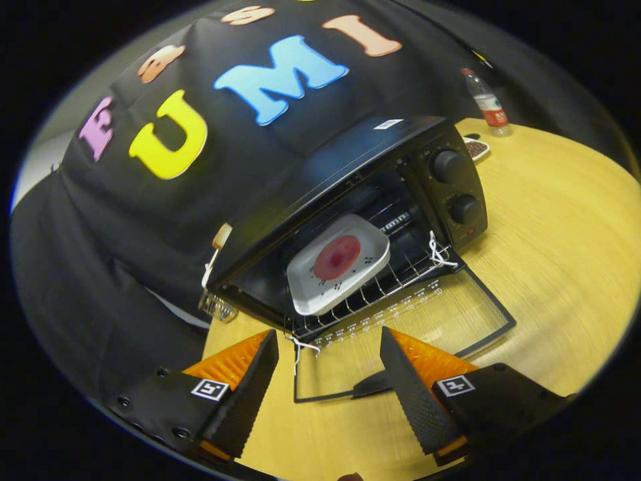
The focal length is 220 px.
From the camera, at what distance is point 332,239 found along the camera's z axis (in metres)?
0.326

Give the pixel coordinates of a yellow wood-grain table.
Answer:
[567, 267]

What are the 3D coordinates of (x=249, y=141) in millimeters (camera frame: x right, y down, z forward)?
(-228, -361, 604)

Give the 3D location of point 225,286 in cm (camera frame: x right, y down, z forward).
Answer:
(-11.0, 5.9, 23.0)

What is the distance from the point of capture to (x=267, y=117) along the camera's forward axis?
0.566m

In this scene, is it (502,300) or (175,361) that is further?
(175,361)

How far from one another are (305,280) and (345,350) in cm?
12.3

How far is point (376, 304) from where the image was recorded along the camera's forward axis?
0.279 m

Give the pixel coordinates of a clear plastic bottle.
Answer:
(486, 103)

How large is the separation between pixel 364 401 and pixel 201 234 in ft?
2.617

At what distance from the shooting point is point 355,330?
0.272 metres

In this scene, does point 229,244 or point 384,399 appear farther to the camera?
point 229,244

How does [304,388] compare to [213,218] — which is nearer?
[304,388]

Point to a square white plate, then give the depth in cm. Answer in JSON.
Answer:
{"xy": [336, 264], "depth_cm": 27.9}

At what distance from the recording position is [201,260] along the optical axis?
80.6cm

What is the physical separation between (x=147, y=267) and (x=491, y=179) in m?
1.228

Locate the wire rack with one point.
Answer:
(392, 274)

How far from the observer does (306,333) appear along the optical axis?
0.260m

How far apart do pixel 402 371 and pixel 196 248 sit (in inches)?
34.56

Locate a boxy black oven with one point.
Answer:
(359,194)

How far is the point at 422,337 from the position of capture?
0.681ft

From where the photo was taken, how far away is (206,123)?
554 mm
